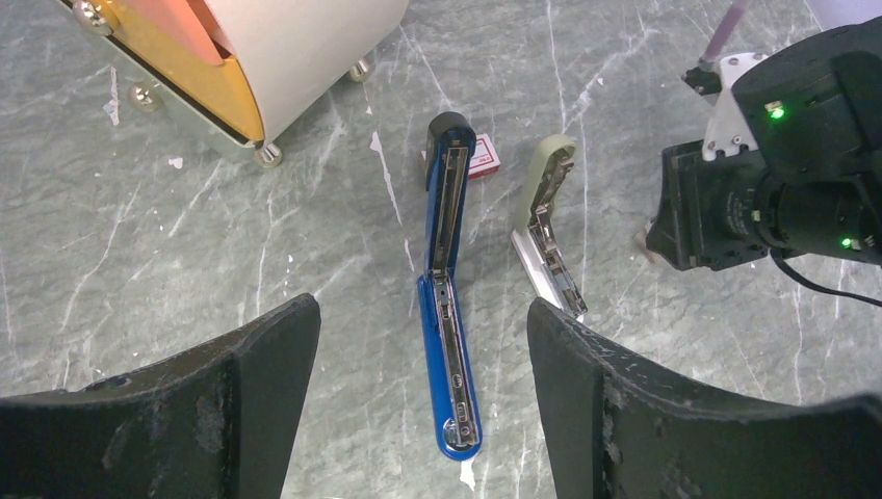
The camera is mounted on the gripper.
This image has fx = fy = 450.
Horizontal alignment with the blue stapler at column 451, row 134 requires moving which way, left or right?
right
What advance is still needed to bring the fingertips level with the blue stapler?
about 150 mm
